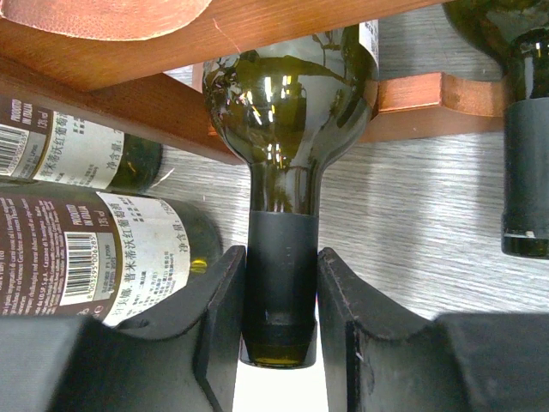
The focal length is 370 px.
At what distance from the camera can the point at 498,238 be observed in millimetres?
168

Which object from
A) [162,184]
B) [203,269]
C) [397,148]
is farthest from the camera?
[162,184]

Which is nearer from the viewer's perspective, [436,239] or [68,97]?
[68,97]

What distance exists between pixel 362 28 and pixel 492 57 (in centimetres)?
5.5

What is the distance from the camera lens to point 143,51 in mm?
110

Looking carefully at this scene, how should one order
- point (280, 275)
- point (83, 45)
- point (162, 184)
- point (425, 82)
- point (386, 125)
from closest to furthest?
point (83, 45) < point (280, 275) < point (425, 82) < point (386, 125) < point (162, 184)

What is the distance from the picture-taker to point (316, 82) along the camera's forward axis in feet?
0.41

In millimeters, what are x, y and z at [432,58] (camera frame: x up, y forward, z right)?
(76, 190, 82)

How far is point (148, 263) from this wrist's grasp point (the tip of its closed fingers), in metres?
0.07

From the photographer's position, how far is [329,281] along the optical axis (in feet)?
0.35

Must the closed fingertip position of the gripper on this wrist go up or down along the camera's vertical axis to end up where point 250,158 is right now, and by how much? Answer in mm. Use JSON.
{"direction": "up", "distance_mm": 38}

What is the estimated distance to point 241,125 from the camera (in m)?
0.13

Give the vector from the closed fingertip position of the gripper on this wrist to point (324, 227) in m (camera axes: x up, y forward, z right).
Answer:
(0.008, 0.061, 0.026)

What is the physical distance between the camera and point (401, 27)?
19.9 centimetres

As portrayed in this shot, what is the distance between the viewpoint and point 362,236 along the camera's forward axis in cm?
19.9

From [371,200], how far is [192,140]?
9.9 centimetres

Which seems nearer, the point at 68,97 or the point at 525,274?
the point at 68,97

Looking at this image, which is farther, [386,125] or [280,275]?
[386,125]

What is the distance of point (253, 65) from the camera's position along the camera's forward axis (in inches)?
4.98

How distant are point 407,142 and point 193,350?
0.527 ft

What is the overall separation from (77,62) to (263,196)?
0.07 metres

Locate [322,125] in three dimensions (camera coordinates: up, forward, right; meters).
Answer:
(0.028, 0.131, 0.017)

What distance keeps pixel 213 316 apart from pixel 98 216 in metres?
0.10

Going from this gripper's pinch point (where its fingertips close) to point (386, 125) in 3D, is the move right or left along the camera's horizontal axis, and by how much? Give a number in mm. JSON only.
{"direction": "right", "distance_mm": 50}

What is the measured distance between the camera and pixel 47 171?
0.687 feet

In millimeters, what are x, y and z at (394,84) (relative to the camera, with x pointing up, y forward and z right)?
(52, 157, 51)

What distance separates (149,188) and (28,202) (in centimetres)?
13.5
